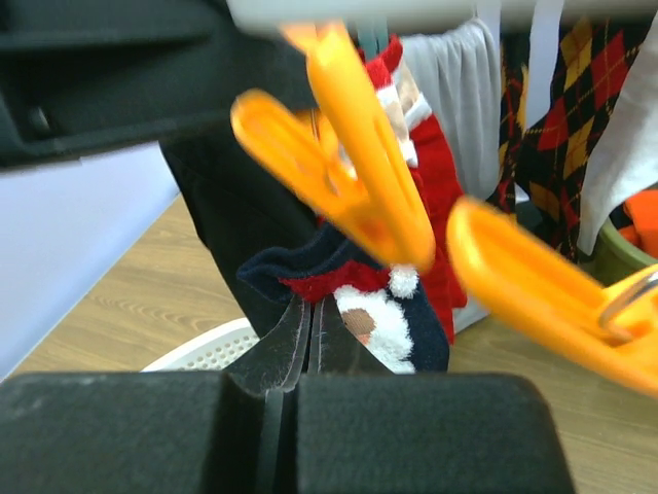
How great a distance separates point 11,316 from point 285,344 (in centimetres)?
76.6

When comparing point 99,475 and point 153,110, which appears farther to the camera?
point 153,110

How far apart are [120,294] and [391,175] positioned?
2.352 feet

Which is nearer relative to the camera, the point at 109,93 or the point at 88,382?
the point at 88,382

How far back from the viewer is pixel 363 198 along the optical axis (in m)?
0.091

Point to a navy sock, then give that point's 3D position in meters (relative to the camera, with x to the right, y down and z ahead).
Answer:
[421, 330], at (0.033, 0.030, 0.149)

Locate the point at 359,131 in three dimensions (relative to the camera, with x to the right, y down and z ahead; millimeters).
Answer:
(5, -22, 77)

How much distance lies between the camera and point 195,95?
0.103m

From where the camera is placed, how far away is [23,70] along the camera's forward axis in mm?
88

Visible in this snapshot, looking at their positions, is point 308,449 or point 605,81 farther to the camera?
point 605,81

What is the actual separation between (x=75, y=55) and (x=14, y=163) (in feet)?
0.094

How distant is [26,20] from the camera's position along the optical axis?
8.5 cm

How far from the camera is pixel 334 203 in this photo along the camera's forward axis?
9.6 centimetres

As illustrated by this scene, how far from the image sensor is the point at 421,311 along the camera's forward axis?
0.493ft

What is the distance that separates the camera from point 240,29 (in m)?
0.104

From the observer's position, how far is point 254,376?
76 mm

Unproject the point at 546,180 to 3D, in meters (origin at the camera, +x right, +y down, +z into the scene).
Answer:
(0.200, -0.064, 0.373)

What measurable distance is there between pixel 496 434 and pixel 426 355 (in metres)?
0.122
